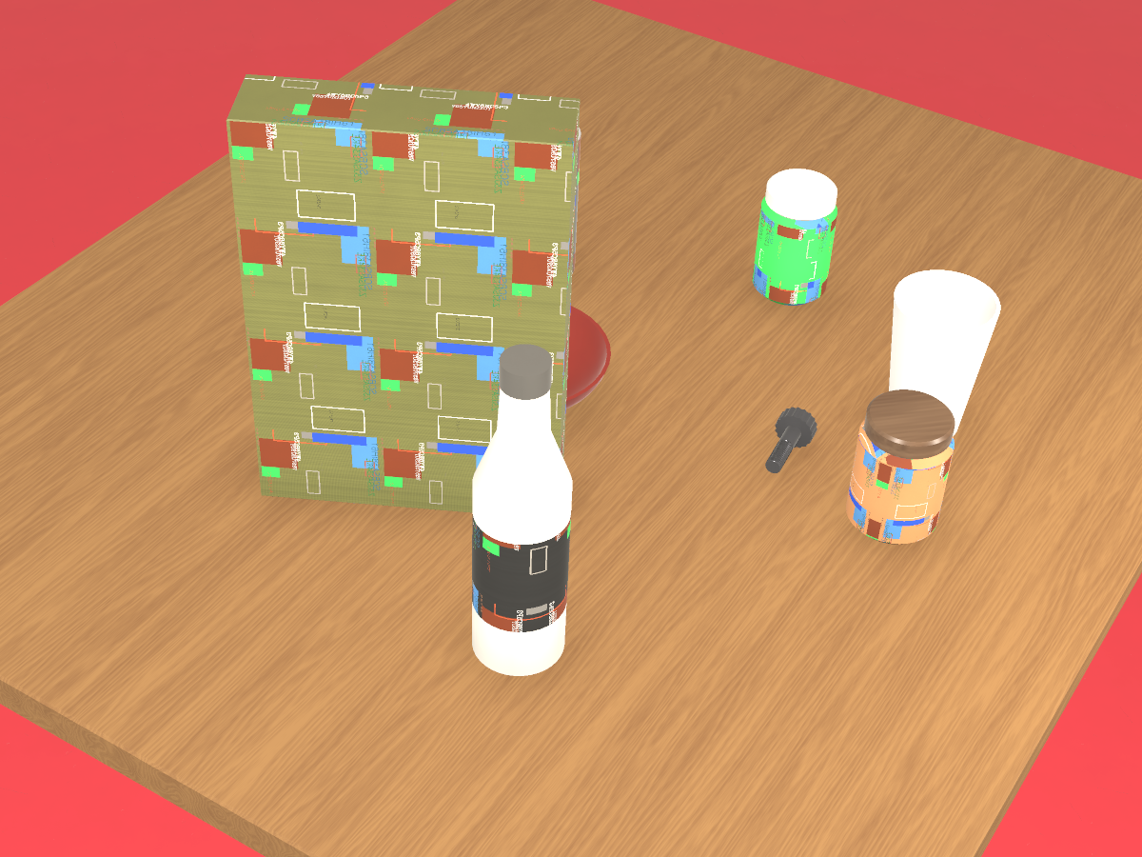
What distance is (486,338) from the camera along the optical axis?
121.0 centimetres

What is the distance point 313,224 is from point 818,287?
1.612 feet

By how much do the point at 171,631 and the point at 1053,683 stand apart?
56.8 cm

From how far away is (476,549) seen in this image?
3.764ft

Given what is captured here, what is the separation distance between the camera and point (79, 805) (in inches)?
84.17

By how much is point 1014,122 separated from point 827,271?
6.580ft

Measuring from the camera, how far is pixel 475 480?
1123 mm

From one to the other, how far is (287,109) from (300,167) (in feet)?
0.12

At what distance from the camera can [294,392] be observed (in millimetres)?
1252

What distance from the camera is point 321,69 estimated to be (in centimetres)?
342.5

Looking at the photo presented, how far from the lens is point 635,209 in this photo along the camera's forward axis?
160.9 cm

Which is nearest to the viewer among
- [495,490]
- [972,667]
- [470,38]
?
[495,490]

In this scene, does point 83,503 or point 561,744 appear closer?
point 561,744

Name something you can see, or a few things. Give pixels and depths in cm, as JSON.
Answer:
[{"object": "bolt", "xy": [791, 436], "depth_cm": 135.5}]

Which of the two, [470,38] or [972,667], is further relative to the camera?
[470,38]

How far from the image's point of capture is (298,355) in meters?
1.23

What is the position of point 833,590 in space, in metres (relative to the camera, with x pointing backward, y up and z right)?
(-1.264, -0.109, 0.176)

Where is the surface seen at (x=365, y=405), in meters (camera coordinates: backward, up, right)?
(-1.254, 0.016, -0.137)
